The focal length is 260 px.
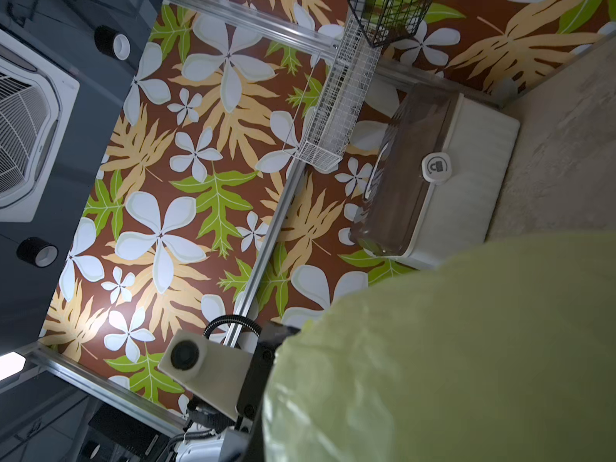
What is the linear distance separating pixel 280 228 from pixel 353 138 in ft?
0.987

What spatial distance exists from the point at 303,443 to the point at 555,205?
503mm

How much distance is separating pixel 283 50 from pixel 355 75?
28.5cm

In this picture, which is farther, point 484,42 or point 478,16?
point 484,42

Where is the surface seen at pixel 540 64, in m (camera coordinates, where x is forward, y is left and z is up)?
(0.560, -0.457, 0.310)

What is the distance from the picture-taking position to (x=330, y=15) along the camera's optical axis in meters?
0.604

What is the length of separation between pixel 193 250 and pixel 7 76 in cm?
150.5

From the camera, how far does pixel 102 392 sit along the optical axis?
65.4 centimetres

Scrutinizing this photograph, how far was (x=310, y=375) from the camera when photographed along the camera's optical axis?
79 mm

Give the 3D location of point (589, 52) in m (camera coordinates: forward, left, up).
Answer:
(0.464, -0.451, 0.269)

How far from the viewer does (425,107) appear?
1.759ft

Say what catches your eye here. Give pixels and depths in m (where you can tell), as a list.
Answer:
- bag [475, 340]
- brown-lidded box [436, 176]: 0.503 m

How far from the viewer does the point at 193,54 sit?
69.7cm

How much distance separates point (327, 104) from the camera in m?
0.671

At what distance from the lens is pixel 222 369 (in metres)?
0.219

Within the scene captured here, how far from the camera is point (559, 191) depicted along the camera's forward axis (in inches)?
16.18

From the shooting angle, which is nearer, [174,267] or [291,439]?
[291,439]

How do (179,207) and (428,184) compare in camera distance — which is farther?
(179,207)
